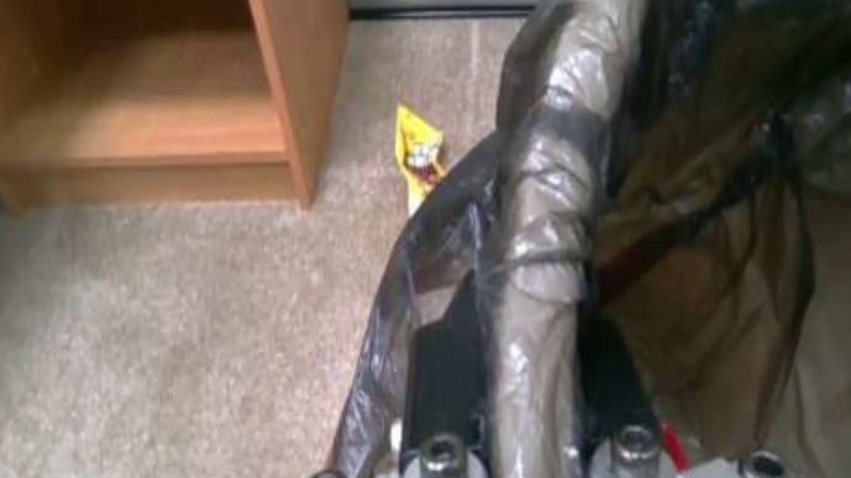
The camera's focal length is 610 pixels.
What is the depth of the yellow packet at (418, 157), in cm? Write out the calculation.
True span ≈ 5.6 cm
Opposite edges: (395, 160), (441, 155)
Span in pixels = √((441 − 395)² + (160 − 155)²) = 46 px
Distance from the camera = focal length × true span ÷ span in pixels = 610 × 5.6 ÷ 46 = 74.3 cm
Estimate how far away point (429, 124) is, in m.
0.789
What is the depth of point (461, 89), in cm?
82.0
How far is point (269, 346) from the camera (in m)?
0.645
